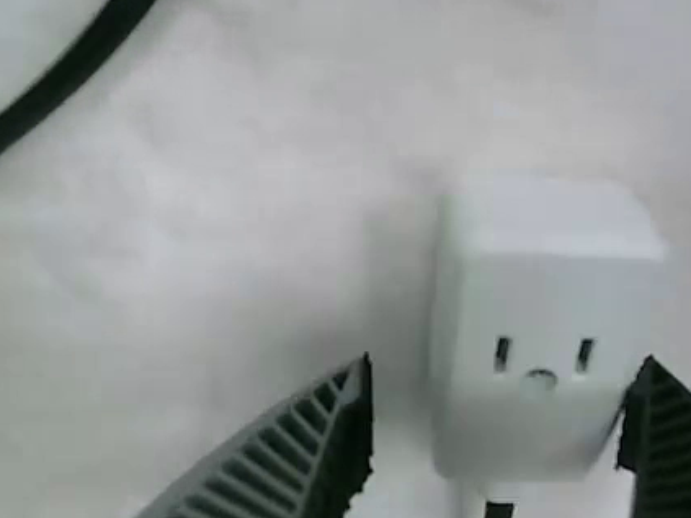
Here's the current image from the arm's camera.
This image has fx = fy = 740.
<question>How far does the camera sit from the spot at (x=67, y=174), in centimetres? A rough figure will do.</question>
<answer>about 12 centimetres</answer>
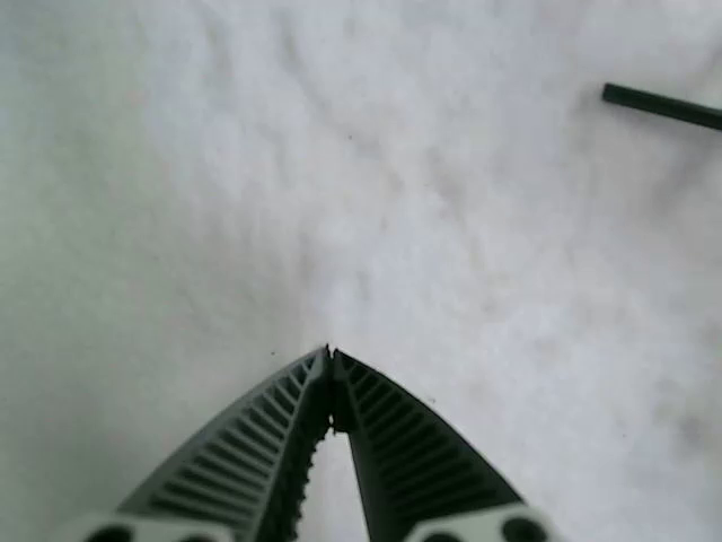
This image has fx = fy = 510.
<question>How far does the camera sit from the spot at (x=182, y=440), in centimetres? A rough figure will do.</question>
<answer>about 16 centimetres</answer>
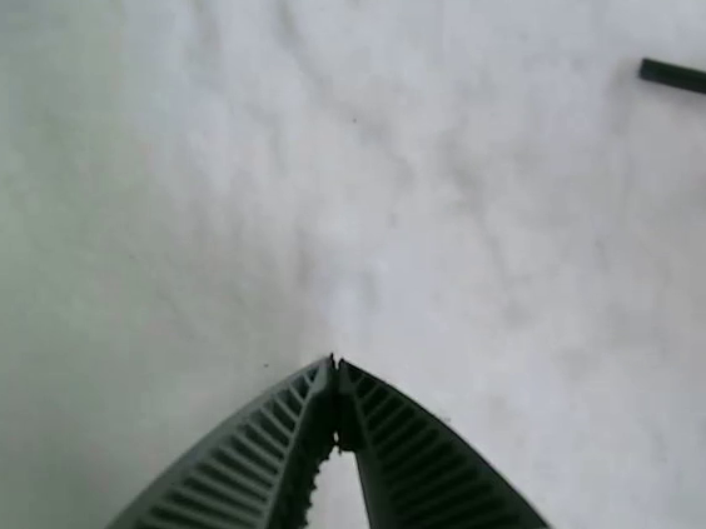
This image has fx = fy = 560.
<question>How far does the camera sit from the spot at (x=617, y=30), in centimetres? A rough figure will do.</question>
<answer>about 12 centimetres</answer>
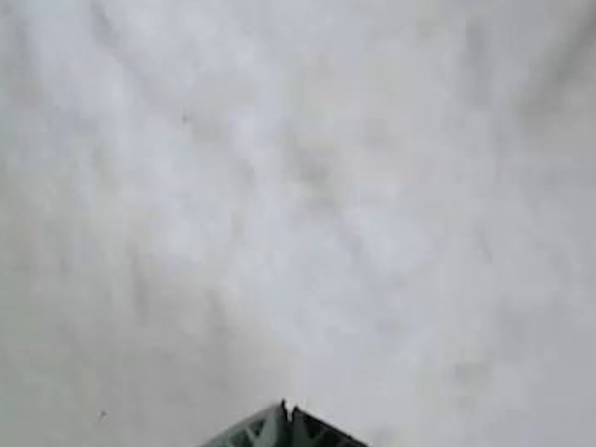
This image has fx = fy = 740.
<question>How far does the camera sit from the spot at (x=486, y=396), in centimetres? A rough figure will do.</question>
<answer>about 14 centimetres</answer>
